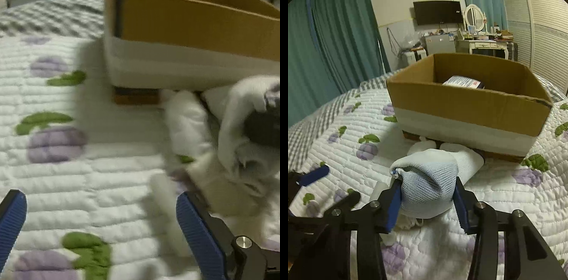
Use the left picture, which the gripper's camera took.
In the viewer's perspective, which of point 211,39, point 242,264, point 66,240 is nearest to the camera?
point 242,264

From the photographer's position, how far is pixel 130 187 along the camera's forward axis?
171 millimetres

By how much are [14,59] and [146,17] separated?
0.601ft

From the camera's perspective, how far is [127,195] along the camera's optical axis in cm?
16.6

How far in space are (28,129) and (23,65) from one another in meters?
0.105

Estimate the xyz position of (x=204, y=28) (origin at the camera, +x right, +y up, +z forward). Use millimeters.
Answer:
(58, 92, 178)

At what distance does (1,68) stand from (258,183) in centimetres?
28.6

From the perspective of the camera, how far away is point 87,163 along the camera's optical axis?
0.179 m

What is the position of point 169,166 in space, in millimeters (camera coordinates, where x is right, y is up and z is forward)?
(24, -21, 187)

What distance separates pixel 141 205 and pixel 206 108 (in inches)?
4.30

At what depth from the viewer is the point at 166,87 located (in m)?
0.219

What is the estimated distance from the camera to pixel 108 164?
18.1 cm

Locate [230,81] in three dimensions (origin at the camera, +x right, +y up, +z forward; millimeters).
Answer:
(93, 58, 222)

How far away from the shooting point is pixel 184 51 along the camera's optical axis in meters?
0.192

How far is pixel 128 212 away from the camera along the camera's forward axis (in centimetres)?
15.8

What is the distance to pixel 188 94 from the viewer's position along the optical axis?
0.682 ft

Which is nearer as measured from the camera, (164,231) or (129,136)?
(164,231)

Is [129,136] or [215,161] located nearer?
[215,161]

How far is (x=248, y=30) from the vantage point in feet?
0.605

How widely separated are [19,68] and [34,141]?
116mm

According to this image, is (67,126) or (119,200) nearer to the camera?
(119,200)

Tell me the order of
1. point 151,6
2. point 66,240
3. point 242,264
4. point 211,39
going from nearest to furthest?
1. point 242,264
2. point 66,240
3. point 151,6
4. point 211,39

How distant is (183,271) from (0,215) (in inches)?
4.38
